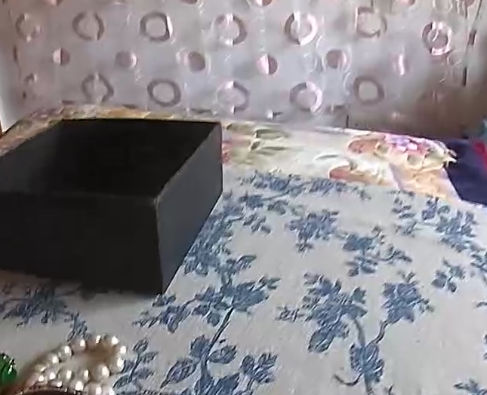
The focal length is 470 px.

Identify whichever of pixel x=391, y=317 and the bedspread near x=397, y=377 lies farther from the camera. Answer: Pixel x=391, y=317
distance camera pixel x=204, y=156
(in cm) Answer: Around 28.0 cm
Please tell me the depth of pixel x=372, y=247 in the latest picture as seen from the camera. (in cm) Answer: Around 29.1 cm
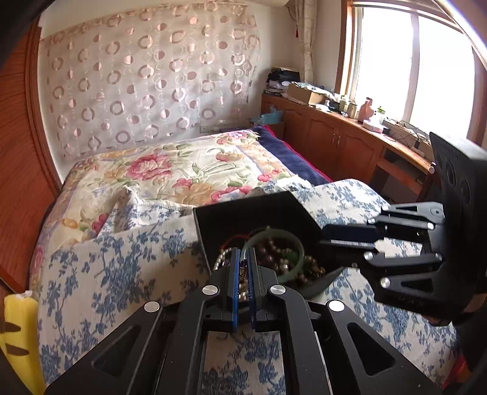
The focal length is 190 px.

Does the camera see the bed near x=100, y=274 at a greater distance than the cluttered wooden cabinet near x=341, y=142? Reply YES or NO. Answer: NO
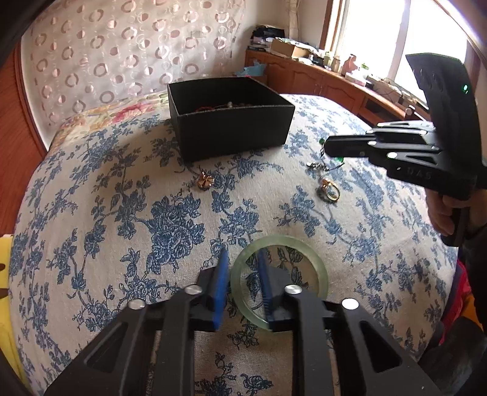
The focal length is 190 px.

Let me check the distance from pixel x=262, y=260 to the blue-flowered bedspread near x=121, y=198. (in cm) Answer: Around 14.3 cm
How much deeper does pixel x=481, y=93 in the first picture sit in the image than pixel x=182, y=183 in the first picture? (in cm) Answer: Around 172.5 cm
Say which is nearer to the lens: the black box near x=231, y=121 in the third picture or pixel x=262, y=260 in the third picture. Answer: Pixel x=262, y=260 in the third picture
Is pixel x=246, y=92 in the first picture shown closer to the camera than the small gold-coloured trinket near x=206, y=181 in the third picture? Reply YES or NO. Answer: NO
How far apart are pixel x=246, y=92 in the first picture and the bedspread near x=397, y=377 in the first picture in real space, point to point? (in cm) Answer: Around 203.1 cm
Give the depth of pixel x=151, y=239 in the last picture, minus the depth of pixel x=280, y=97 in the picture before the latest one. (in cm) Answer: -160.6 cm
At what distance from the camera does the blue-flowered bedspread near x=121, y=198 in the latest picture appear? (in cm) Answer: Around 15.4 cm
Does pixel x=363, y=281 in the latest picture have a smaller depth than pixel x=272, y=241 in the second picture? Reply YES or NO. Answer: YES
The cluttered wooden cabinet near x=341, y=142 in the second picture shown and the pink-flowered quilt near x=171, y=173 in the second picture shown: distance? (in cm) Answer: Around 123.8 cm
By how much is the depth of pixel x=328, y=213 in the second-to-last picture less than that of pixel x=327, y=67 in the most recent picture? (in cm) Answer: 94.2 cm
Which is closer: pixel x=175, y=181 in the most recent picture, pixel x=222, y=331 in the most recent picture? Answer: Pixel x=222, y=331 in the most recent picture
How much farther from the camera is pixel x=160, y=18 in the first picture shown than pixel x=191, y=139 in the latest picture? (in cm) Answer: 184.9 cm
